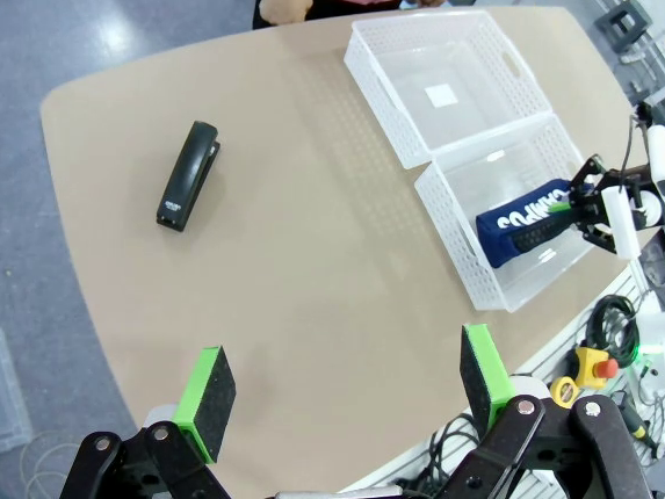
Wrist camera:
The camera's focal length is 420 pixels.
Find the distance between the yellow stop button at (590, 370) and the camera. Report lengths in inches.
Close to 25.6 inches.

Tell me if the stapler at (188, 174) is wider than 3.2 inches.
Nope.

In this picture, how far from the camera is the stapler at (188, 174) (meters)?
Around 0.431 meters.

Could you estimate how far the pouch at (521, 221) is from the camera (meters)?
Approximately 0.497 meters.

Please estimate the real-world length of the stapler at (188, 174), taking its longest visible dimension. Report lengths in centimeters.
Looks like 12.0 centimeters.

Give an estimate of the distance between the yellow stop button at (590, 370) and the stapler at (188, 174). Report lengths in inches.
Straight line: 30.4 inches.

